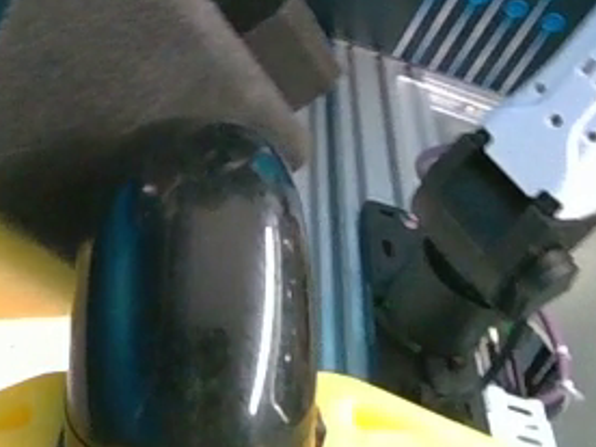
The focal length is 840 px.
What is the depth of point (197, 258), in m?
0.06
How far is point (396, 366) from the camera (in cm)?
49.3
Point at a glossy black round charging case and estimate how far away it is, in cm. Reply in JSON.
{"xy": [191, 292], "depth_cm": 6.3}
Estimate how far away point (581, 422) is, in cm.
52.3
